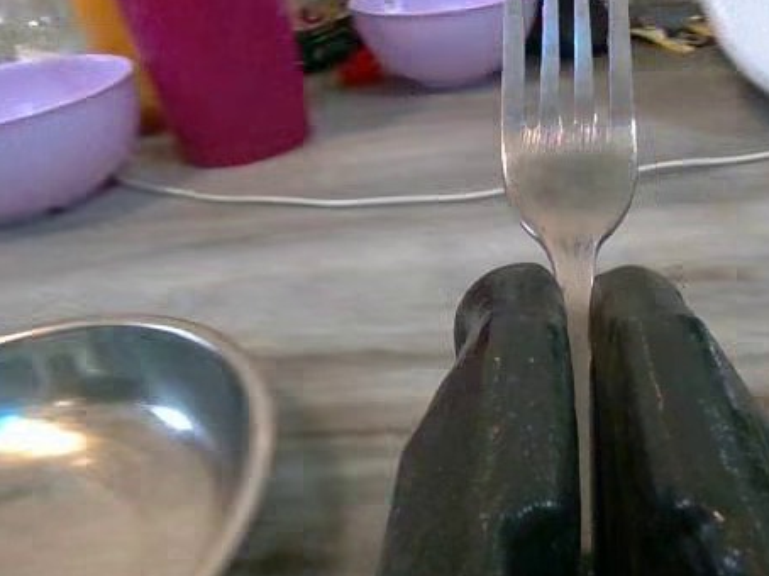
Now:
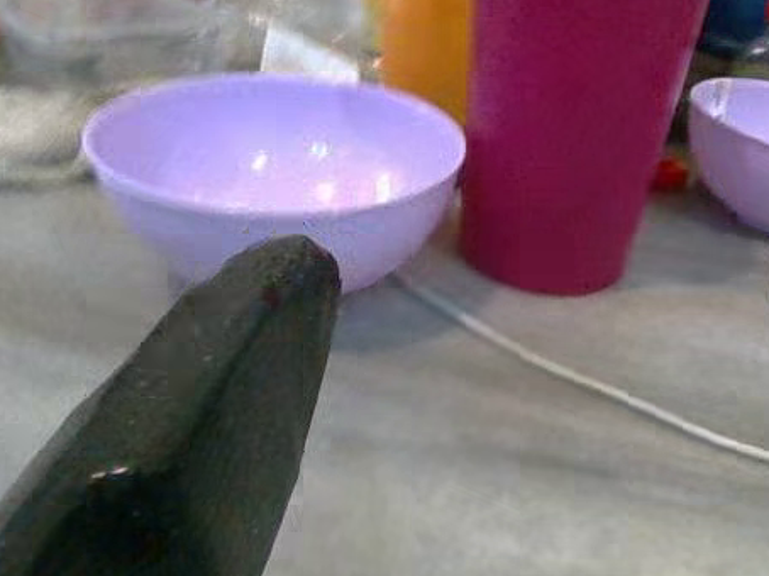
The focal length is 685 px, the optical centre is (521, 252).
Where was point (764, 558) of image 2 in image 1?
[345, 246]
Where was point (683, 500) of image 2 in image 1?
[300, 236]
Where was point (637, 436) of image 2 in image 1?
[282, 216]
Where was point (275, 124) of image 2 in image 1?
[3, 103]
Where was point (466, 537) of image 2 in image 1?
[141, 287]
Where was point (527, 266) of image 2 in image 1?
[218, 146]
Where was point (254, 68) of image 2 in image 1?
hidden
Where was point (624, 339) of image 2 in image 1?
[293, 172]
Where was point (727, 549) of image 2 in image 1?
[321, 249]
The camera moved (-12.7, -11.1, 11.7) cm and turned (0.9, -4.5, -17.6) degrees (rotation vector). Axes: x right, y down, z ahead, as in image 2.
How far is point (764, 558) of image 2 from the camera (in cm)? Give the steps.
Match in image 1: (345, 246)
Lens distortion: small
Corrected for the turn = (345, 246) rotated by (-0.9, 4.5, 17.6) degrees = (409, 213)
Disparity in x = 409 - 764 = -355 px
Pixels from centre = 409 - 521 = -112 px
Depth = (focal length * move right - pixels from centre * move ahead) / disparity = (685 * (-12.7) - (-112) * 11.7) / (-355) = (-8699.5 - (-1310.4)) / (-355) = -7389.1 / (-355) = 20.8 cm
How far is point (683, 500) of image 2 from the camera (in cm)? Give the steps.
Match in image 1: (300, 236)
Lens distortion: small
Corrected for the turn = (300, 236) rotated by (-0.9, 4.5, 17.6) degrees = (371, 190)
Disparity in x = 371 - 683 = -312 px
Pixels from centre = 371 - 521 = -150 px
Depth = (focal length * move right - pixels from centre * move ahead) / disparity = (685 * (-12.7) - (-150) * 11.7) / (-312) = (-8699.5 - (-1755)) / (-312) = -6944.5 / (-312) = 22.3 cm
